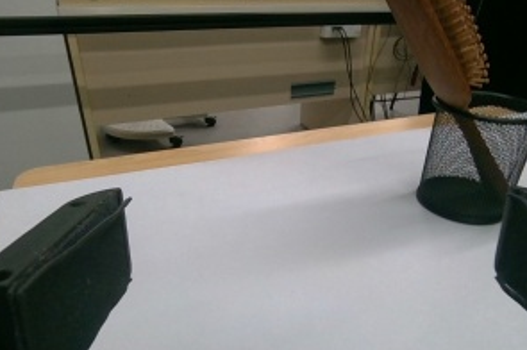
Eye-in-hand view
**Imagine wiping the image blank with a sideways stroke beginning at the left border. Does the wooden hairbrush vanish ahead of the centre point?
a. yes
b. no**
b. no

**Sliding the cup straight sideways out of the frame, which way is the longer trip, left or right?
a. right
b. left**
b. left

